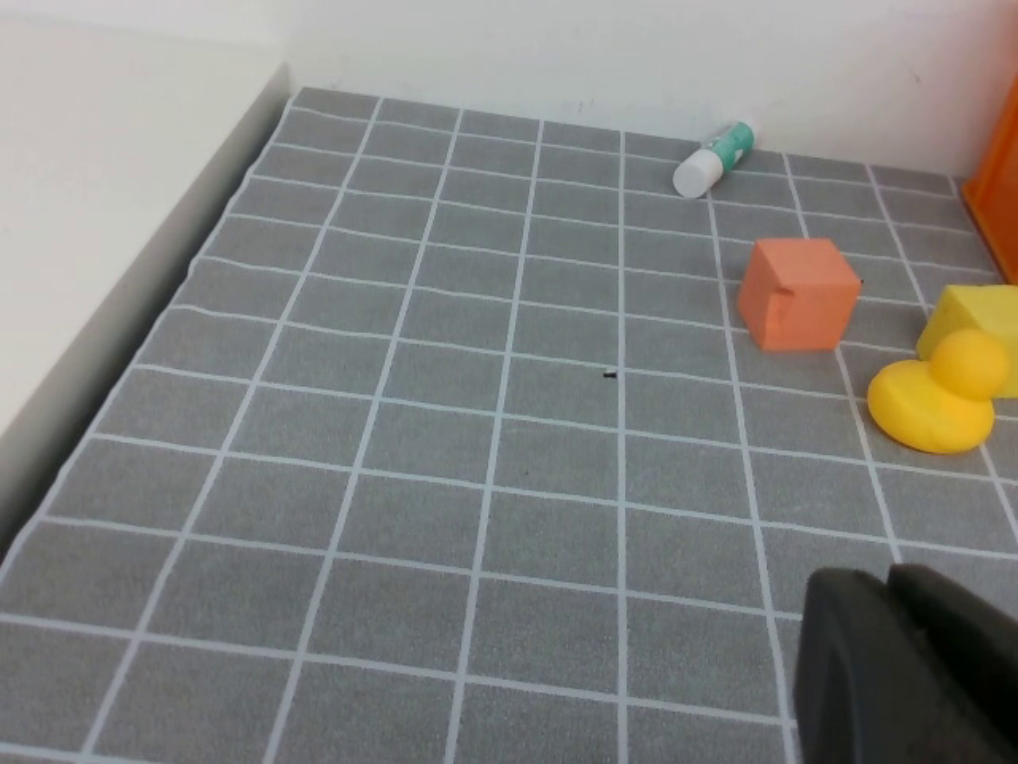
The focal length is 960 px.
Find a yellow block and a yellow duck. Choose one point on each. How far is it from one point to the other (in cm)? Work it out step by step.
Yellow block: at (988, 309), depth ≈ 39.8 cm
Yellow duck: at (931, 405), depth ≈ 37.3 cm
Gap across the image ≈ 5.2 cm
Depth gap = 39.8 − 37.3 = 2.5 cm
Distance = √(gap across the image² + depth gap²) = √(5.2² + 2.5²) = 5.8 cm
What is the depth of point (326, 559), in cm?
31.6
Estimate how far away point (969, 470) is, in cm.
37.6
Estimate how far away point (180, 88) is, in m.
0.54
